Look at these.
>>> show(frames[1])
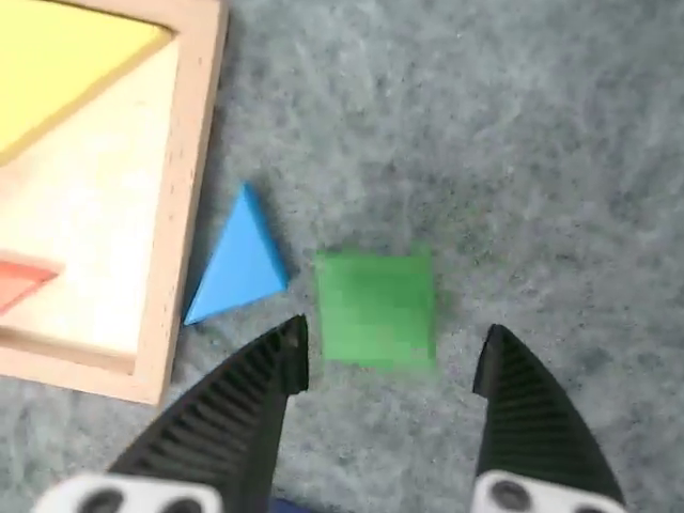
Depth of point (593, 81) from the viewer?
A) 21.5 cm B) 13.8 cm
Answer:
B)
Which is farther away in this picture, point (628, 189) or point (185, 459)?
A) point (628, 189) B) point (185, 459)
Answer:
A)
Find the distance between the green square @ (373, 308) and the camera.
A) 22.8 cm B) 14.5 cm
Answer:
B)
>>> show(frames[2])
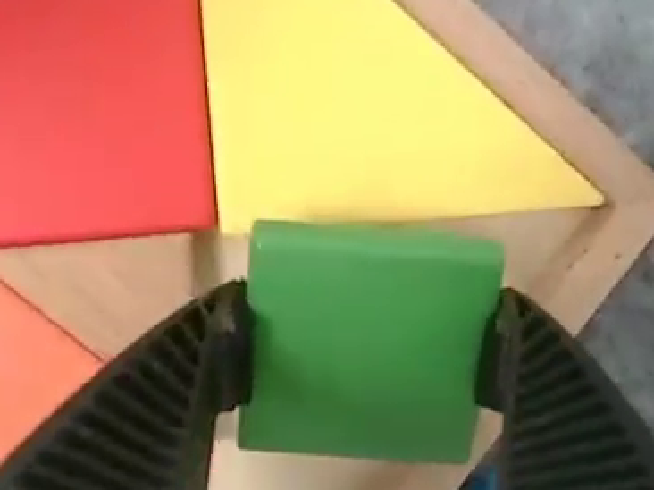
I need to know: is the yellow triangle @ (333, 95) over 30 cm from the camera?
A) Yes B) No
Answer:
B)
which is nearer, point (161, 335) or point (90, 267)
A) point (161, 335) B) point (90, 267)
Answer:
A)
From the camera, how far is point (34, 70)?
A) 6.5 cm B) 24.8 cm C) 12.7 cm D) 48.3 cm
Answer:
C)
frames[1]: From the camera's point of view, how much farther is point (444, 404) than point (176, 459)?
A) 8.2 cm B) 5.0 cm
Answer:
A)
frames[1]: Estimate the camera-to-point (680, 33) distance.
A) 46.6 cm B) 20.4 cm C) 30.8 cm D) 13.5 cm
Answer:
D)
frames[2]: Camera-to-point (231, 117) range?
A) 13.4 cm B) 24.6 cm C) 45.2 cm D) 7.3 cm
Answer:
A)
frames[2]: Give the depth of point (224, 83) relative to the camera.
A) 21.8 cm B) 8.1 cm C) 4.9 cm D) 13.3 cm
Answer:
D)
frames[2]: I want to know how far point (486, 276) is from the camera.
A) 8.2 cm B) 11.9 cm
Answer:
B)
